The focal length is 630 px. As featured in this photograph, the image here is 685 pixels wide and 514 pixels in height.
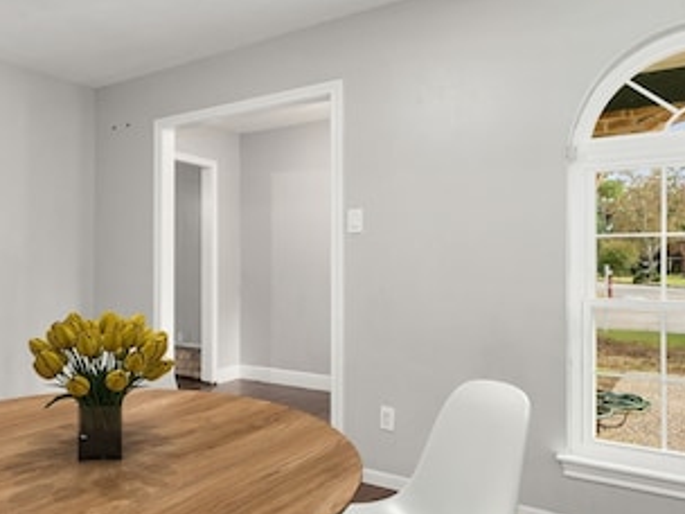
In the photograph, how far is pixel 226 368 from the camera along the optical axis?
19.5ft

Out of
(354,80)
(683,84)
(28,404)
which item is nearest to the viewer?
(28,404)

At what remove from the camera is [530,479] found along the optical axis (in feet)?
10.00

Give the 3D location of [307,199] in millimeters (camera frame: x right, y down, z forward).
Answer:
(-360, -519, 5764)

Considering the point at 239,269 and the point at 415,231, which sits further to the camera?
the point at 239,269

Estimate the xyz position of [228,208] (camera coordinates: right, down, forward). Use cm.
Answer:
(-113, -47, 599)

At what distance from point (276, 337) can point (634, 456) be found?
138 inches

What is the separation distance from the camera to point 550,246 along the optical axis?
3.01 m

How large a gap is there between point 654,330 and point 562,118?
3.15 ft

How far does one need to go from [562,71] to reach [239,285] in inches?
151

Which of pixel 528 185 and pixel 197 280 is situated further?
pixel 197 280

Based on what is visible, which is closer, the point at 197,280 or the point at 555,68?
the point at 555,68

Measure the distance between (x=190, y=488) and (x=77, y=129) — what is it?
370 centimetres

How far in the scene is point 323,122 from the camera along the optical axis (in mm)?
5674

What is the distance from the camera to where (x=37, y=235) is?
391 cm

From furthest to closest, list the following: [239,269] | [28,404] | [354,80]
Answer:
[239,269], [354,80], [28,404]

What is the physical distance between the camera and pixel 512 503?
158cm

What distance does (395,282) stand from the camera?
10.9 feet

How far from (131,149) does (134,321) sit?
3136 millimetres

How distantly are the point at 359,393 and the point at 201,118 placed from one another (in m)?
2.01

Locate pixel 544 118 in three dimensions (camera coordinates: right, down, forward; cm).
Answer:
(83, -60, 302)

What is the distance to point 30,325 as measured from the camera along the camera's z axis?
383cm

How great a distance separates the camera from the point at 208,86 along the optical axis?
3.95m
